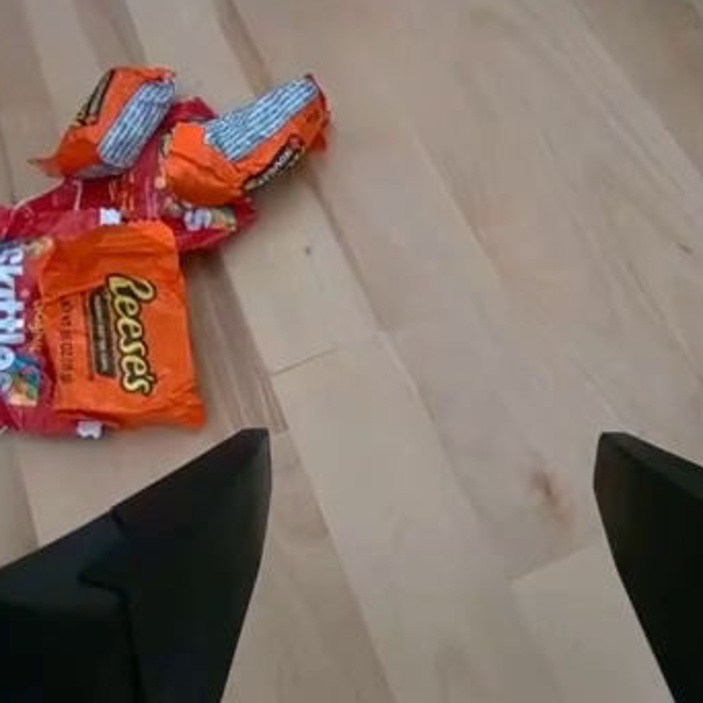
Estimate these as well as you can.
**check: width of the orange pack at (114, 313) < 2 cm?
A: Yes
B: No**
B

**How much length does the orange pack at (114, 313) have?
A: 11.3 cm
B: 18.3 cm
C: 6.9 cm**
C

